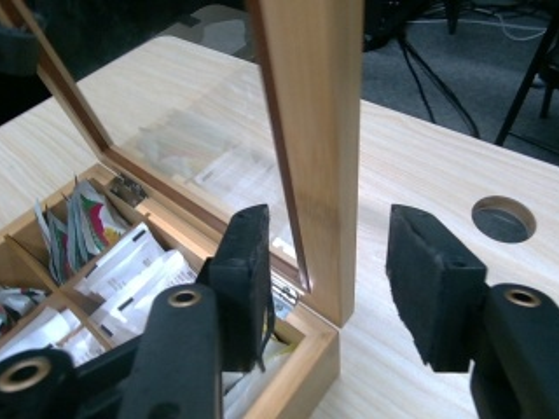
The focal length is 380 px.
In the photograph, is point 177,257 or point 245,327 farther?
point 177,257

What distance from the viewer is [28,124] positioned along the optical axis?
1.587 feet

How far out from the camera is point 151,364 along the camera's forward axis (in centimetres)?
5.3

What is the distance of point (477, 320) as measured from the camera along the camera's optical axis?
7.1 centimetres

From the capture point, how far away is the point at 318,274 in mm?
170

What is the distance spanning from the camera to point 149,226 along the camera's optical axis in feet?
0.865

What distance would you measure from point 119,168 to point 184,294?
0.244 metres

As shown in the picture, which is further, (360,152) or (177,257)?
(360,152)

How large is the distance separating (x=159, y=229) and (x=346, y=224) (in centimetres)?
16.1

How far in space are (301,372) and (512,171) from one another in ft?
0.924

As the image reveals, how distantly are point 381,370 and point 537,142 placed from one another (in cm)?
122.7

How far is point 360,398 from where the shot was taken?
23.9 centimetres

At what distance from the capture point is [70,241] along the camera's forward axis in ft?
0.821

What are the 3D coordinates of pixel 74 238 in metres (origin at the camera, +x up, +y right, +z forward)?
(-0.019, -0.135, 0.255)

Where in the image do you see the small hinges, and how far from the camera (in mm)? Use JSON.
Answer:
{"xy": [131, 185], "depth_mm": 279}

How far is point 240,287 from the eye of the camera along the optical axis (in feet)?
0.234

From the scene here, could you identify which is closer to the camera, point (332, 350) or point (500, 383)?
point (500, 383)

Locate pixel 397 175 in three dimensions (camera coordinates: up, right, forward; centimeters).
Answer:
(3.2, 11.2, 35.4)
